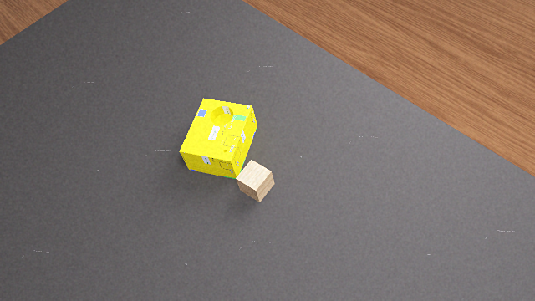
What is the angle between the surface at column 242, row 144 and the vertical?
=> approx. 0 deg
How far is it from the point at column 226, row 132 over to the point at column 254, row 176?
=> approx. 0.079 m
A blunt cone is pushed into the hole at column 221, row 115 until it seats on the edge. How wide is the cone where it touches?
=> approx. 0.035 m
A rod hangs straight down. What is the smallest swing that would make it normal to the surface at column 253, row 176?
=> approx. 0 deg
